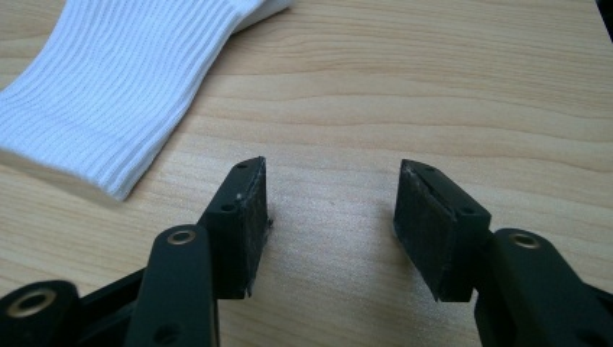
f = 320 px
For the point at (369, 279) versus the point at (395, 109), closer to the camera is the point at (369, 279).
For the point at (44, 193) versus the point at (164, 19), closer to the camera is the point at (44, 193).
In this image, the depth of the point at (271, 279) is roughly 9.7 centimeters.
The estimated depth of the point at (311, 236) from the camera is 10.4 centimeters.
